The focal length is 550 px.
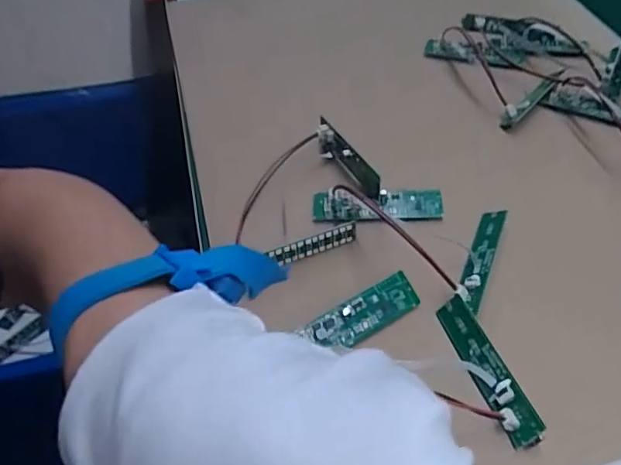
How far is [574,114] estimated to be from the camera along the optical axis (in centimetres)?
41.2

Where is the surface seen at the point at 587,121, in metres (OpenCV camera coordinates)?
(0.211, -0.085, 0.408)

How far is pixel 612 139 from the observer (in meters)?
0.382

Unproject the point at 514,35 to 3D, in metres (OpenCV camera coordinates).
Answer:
(0.178, -0.172, 0.471)

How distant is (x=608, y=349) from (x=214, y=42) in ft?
1.692

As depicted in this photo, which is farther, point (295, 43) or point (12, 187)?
point (295, 43)

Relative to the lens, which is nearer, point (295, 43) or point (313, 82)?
point (295, 43)

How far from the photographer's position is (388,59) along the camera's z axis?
2.488 feet

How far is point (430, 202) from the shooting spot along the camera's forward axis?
35.0 cm

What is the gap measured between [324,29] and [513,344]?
42.7cm

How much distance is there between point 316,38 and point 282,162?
1.109ft

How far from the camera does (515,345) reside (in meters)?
0.413

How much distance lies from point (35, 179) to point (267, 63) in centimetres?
50.8

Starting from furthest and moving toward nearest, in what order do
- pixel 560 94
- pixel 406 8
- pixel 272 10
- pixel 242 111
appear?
pixel 242 111
pixel 406 8
pixel 272 10
pixel 560 94

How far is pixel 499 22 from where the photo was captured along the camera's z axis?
0.475 m

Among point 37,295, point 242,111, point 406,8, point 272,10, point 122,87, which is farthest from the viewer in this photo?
point 242,111

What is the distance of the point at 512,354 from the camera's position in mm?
414

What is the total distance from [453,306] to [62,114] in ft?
2.233

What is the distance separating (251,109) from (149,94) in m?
0.189

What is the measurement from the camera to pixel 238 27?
62.1 centimetres

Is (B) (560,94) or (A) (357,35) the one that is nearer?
(B) (560,94)

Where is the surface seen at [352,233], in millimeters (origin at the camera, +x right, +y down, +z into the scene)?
(26, 0, 334)

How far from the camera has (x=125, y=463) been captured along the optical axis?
12.8 cm
